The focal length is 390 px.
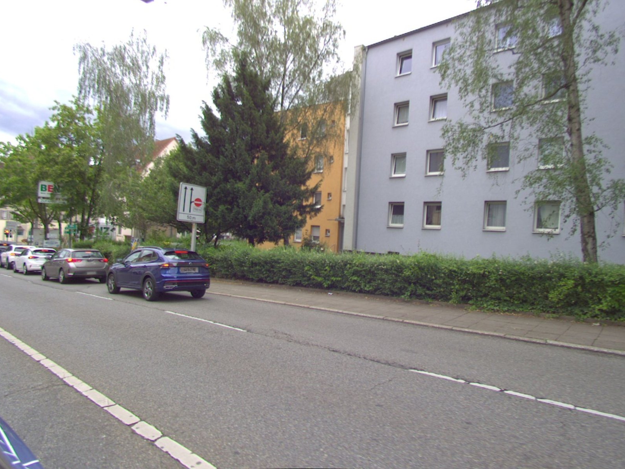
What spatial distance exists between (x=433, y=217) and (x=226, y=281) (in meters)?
11.3

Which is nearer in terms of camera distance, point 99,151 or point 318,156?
point 318,156

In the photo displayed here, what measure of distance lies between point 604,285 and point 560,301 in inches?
34.6

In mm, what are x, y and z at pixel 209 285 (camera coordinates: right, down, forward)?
(-3053, 1466, 11504)

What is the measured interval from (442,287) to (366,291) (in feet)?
7.76

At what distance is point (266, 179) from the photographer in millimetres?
17179

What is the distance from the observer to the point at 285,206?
1774cm

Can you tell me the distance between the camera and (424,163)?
67.6 feet

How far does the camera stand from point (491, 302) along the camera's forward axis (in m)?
9.50

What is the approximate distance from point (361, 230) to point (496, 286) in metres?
14.0

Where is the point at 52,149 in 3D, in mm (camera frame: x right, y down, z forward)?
(-21231, -6704, 31555)

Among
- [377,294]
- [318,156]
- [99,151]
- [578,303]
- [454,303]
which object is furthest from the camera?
[99,151]

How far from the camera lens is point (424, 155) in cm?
2060

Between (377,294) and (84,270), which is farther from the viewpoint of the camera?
(84,270)

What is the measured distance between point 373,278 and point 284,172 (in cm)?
853

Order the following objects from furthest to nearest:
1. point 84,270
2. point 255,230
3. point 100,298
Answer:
point 255,230
point 84,270
point 100,298

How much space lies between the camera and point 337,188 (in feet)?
96.4

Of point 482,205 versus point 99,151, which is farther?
point 99,151

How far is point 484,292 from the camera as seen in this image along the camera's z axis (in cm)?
967

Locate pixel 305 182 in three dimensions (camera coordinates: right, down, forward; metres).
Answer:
(-0.32, -2.45, 18.86)

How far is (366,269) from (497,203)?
10.3 meters

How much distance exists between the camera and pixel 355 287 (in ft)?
39.2

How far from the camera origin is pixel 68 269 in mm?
15513
